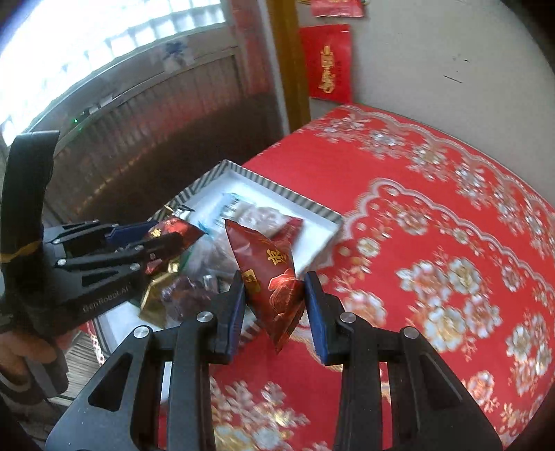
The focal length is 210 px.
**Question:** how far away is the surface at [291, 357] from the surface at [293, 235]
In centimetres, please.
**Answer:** 14.2 centimetres

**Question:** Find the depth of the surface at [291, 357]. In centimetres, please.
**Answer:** 18.1 centimetres

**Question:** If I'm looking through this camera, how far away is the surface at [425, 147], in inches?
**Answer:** 14.0 inches

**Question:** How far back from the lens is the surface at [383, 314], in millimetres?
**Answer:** 190 millimetres

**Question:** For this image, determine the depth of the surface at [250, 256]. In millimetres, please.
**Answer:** 108 millimetres

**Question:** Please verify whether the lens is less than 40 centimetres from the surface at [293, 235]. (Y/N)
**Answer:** Y

